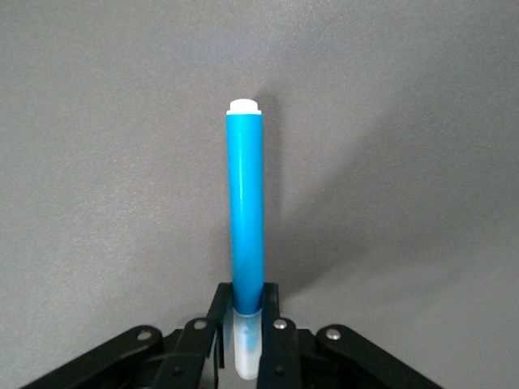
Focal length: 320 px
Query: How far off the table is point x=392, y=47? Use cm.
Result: Its height is 0.0 cm.
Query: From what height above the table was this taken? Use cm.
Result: The camera is at 15.8 cm.
